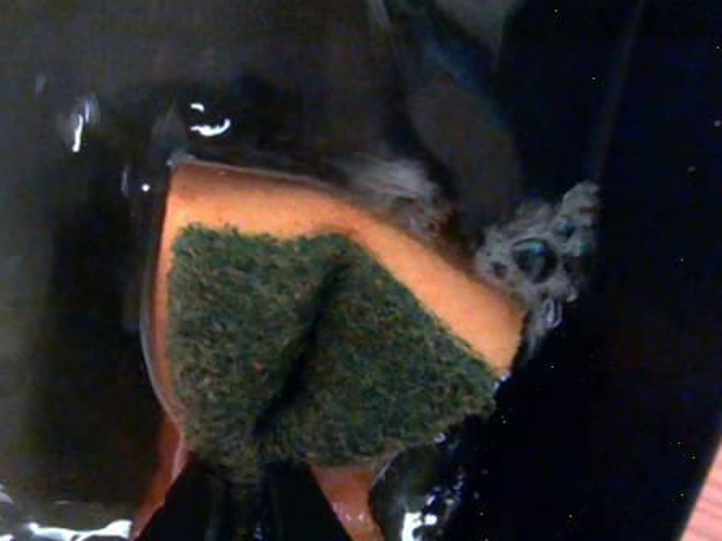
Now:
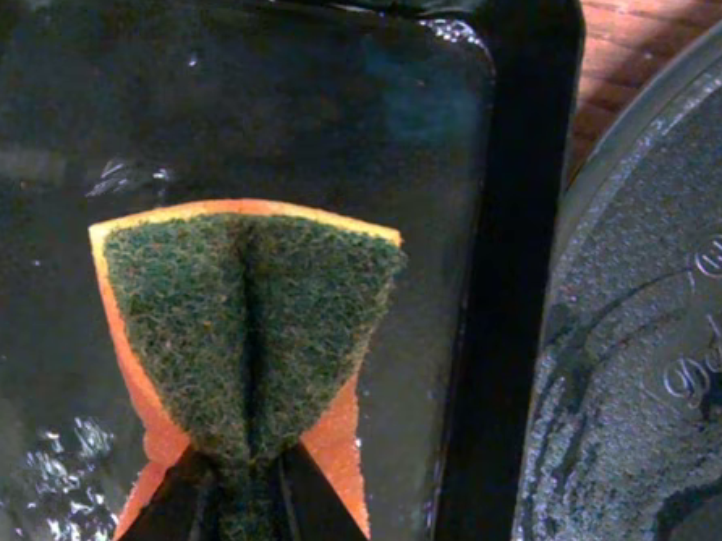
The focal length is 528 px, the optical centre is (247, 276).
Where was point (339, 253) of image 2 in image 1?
moved
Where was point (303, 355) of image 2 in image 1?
moved
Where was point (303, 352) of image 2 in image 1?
moved
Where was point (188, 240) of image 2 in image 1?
moved
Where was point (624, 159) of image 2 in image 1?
out of view
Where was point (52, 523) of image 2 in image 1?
out of view
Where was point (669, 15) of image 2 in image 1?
out of view
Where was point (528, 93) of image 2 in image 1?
out of view
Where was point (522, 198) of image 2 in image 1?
out of view
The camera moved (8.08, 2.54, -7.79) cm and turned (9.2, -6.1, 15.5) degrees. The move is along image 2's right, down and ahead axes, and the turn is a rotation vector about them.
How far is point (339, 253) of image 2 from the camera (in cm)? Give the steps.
Match in image 1: it moved, so can't triangulate
Depth by eye ≈ 8.5 cm
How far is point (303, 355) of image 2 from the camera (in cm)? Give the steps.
Match in image 1: it moved, so can't triangulate
Depth by eye ≈ 8.0 cm
